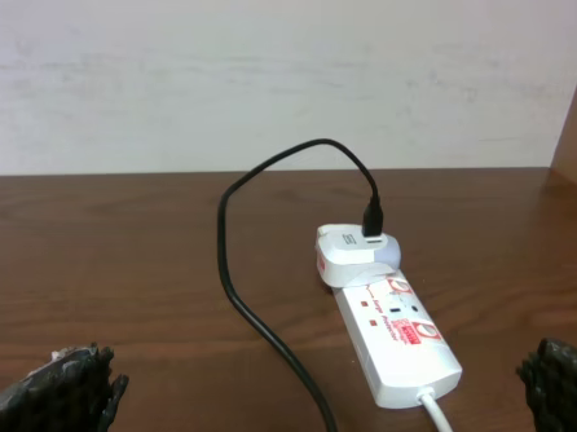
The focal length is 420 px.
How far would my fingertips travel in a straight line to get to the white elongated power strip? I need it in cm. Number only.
21.1
